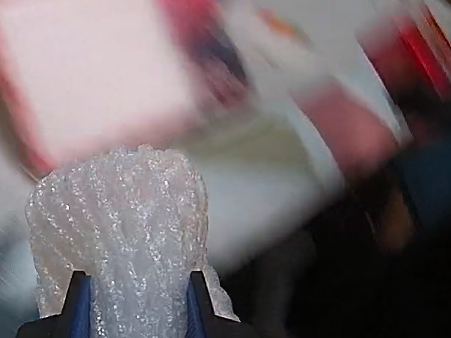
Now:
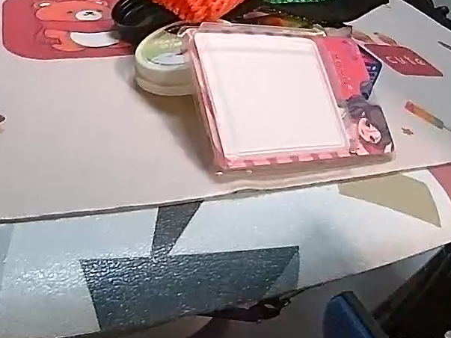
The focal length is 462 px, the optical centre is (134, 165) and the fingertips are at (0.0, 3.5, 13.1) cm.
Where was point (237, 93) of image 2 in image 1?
[51, 72]
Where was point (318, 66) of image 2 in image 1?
[149, 13]
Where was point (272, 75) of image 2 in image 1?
[93, 38]
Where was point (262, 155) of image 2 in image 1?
[91, 141]
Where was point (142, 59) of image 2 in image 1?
out of view
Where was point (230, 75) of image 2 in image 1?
[40, 51]
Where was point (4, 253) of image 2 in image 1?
out of view
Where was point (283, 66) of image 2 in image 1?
[104, 23]
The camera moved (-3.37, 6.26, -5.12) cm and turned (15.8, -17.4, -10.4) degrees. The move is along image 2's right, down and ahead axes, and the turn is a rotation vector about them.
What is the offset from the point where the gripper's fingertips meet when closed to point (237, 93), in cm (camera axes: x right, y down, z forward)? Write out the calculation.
Match in image 1: (51, 72)
Lens distortion: small
With the camera's turn undone = (51, 72) rotated by (-15.8, 17.4, 10.4) degrees = (199, 201)
Disparity in y = 201 - 93 = 108 px
Pixels from centre = 201 - 165 = 36 px
Depth = (focal length · move down - pixels from centre · move ahead) / disparity = (462 · 6.26 - 36 · (-5.12)) / 108 = (2892.12 - (-184.32)) / 108 = 3076.44 / 108 = 28.5 cm
Right of the camera ≈ 6.5 cm
Down from the camera ≈ -4.5 cm
Offset = (right, down, depth) - fingertips = (6.5, -4.5, 28.5) - (0.0, 3.5, 13.1) = (6.5, -8.0, 15.4) cm
Would closing now pinch that exact spot? no
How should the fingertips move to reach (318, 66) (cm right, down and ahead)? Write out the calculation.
Match in image 1: (149, 13)
Lens distortion: significant, but it mostly cancels in the depth
With the camera's turn undone = (149, 13) rotated by (-15.8, 17.4, 10.4) degrees = (308, 159)
Disparity in y = 159 - 66 = 93 px
Pixels from centre = 159 - 165 = -6 px
Depth = (focal length · move down - pixels from centre · move ahead) / disparity = (462 · 6.26 - (-6) · (-5.12)) / 93 = (2892.12 - 30.72) / 93 = 2861.4 / 93 = 30.8 cm
Right of the camera ≈ 13.2 cm
Down from the camera ≈ -7.1 cm
Offset = (right, down, depth) - fingertips = (13.2, -7.1, 30.8) - (0.0, 3.5, 13.1) = (13.2, -10.6, 17.7) cm
Would closing now pinch that exact spot? no
